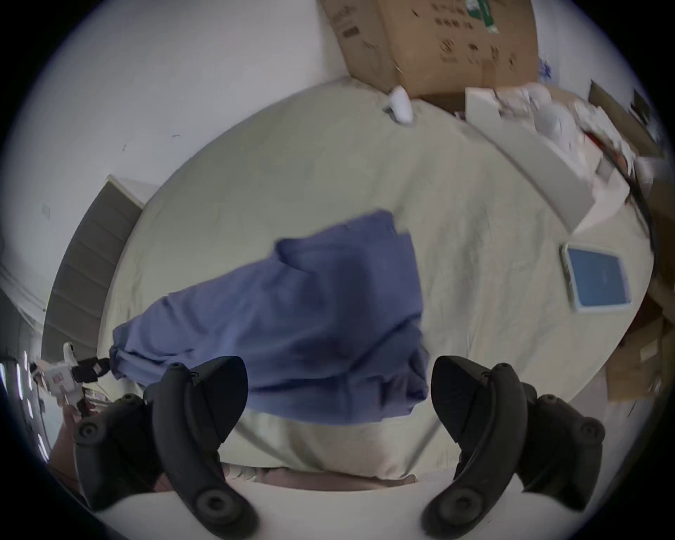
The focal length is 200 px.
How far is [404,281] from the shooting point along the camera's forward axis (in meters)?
0.171

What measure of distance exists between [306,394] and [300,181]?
279mm

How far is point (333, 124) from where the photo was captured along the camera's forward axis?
352 millimetres

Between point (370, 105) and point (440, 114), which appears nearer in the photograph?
point (440, 114)

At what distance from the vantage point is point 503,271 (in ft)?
0.477

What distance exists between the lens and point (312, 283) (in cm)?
21.1

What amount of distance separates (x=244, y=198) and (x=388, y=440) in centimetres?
39.2

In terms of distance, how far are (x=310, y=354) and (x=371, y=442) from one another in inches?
3.76

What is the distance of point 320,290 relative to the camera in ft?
0.686

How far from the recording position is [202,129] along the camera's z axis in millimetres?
709

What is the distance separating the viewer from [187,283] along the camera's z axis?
10.72 inches

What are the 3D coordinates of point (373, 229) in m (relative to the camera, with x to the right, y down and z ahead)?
(0.038, -0.043, 0.204)

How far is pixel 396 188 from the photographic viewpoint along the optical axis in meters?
0.223

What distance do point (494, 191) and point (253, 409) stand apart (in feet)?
1.194

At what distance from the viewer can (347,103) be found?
0.406 m

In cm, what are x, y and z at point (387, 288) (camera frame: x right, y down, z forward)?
(4.6, 1.7, 17.9)

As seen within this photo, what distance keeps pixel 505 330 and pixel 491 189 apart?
16.7 cm

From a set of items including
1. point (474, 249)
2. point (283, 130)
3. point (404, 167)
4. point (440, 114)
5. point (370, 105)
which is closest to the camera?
point (474, 249)

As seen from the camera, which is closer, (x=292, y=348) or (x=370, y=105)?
(x=292, y=348)

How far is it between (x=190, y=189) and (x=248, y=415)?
63.3 cm

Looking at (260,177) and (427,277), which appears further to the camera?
(260,177)

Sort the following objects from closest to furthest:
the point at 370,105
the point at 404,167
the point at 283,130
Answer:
the point at 404,167, the point at 370,105, the point at 283,130

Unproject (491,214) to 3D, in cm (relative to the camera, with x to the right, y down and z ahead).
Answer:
(16.9, -6.1, 17.2)
